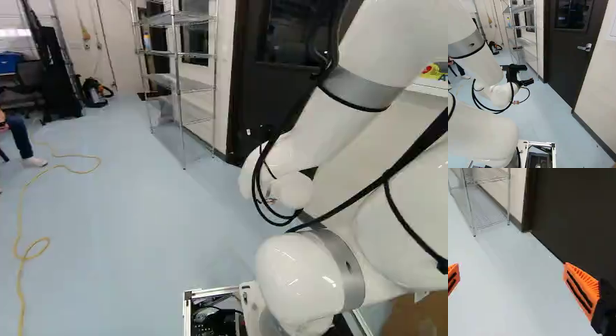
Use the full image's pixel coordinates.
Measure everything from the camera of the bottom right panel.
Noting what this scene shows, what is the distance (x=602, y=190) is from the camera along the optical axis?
0.743 m

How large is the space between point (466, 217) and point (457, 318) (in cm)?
106.7

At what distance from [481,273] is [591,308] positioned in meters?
1.007

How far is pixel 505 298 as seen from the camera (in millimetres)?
947

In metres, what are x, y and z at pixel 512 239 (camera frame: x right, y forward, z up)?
(-0.190, 1.343, 0.126)

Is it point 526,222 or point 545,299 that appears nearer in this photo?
point 545,299

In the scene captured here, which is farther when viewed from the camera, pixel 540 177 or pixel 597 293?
pixel 540 177

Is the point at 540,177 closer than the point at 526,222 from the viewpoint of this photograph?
Yes

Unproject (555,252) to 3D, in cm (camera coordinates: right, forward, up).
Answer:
(19.7, 126.6, 0.4)

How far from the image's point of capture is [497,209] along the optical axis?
1.677m

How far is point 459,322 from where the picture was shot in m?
0.799

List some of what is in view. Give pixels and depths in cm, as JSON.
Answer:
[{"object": "door", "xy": [597, 177], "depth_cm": 72.8}]

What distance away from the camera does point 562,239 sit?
113.0 cm

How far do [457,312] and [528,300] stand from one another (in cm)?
45.7

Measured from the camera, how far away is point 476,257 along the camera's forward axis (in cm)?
112.6

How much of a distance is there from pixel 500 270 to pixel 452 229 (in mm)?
712

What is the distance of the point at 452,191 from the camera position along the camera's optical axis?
6.038 ft

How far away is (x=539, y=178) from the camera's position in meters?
1.040
